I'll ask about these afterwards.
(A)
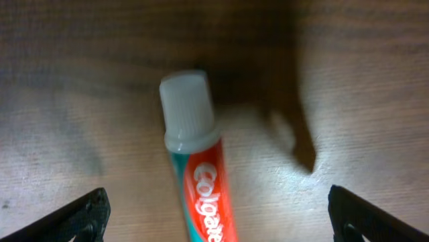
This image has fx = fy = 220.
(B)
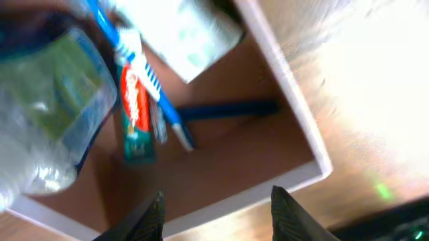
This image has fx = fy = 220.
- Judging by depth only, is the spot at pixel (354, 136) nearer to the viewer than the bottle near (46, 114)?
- No
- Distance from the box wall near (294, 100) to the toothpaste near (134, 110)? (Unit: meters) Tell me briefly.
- Around 0.133 meters, point to point.
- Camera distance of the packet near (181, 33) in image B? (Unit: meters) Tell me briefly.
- 0.145 meters or so.
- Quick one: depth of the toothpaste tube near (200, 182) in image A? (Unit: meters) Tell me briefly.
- Maybe 0.083 meters.
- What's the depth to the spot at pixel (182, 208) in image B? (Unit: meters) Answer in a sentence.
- It's 0.184 meters away.
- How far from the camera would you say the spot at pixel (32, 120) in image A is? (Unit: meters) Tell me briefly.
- About 0.095 meters.
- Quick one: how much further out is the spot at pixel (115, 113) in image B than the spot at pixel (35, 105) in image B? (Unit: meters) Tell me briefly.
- 0.104 meters farther.
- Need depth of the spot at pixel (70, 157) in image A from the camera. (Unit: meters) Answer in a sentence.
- It's roughly 0.104 meters from the lens.
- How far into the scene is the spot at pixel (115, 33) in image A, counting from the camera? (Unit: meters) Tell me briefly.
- About 0.081 meters from the camera.
